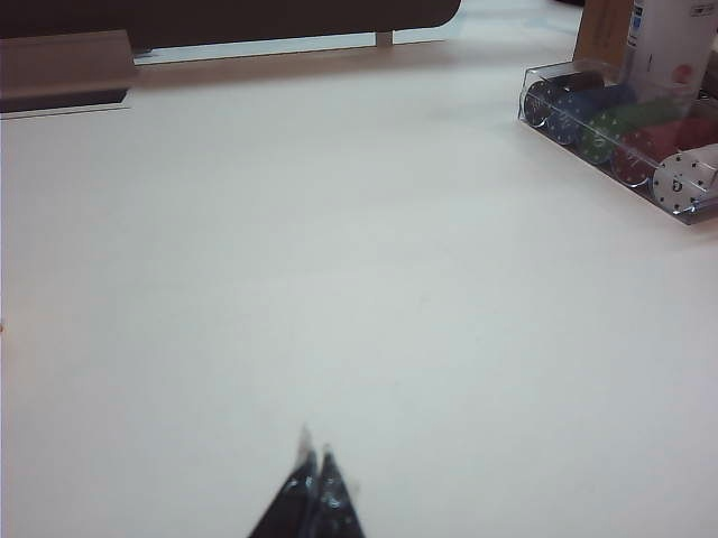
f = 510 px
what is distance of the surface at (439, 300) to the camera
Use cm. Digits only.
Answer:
30
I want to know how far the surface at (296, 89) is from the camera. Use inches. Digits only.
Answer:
23
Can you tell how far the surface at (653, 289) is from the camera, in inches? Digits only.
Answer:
12
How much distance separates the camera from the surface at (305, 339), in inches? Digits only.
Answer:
11
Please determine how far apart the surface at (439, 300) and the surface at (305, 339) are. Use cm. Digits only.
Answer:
8
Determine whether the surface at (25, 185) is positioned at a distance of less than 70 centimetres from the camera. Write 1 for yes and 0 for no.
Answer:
1
